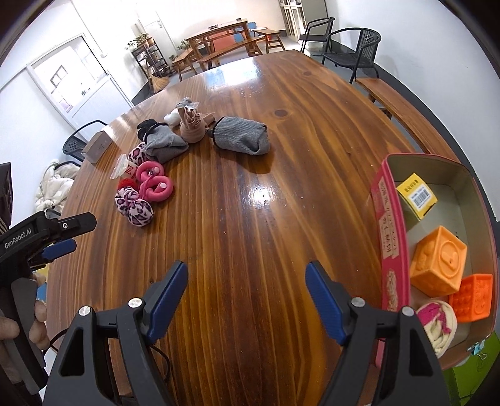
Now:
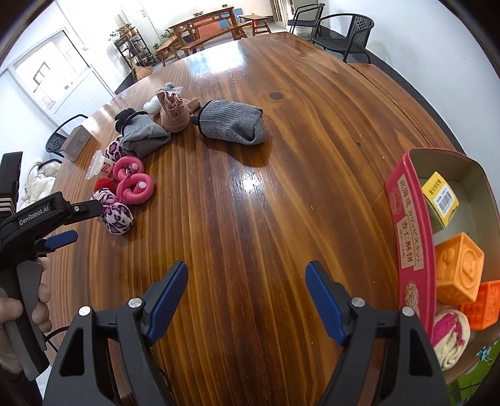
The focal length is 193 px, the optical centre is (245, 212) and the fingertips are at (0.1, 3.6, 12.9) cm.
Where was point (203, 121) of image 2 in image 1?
[217, 134]
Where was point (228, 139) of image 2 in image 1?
[237, 150]
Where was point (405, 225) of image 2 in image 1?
[384, 220]
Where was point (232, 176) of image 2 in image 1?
[239, 181]
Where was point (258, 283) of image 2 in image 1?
[256, 268]
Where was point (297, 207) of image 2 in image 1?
[291, 207]
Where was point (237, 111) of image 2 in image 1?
[245, 126]
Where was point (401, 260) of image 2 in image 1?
[382, 252]
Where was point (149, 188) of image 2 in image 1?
[168, 189]
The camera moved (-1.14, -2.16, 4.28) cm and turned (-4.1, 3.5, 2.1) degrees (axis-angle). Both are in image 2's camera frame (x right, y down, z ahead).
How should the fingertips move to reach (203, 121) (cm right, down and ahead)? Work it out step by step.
Same point in image 1: (217, 134)
Lens distortion: too large to triangulate
Depth ≈ 23.5 cm
Right of the camera ≈ -5.7 cm
Down from the camera ≈ -12.4 cm
Offset = (right, down, depth) - fingertips = (-5.7, -12.4, 23.5) - (0.1, 3.6, 12.9) = (-5.8, -16.0, 10.6) cm
Is that point where the fingertips would close? no
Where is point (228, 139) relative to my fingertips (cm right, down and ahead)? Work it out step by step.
Same point in image 1: (237, 150)
Lens distortion: small
Corrected for the turn = (237, 150) rotated by (4.1, -3.5, -2.1) degrees = (222, 135)
Shift in x = 222 - 228 = -6 px, too small to triangulate
Depth ≈ 23.4 cm
Right of the camera ≈ -2.2 cm
Down from the camera ≈ -9.5 cm
Offset = (right, down, depth) - fingertips = (-2.2, -9.5, 23.4) - (0.1, 3.6, 12.9) = (-2.3, -13.1, 10.5) cm
Is that point where the fingertips would close? no
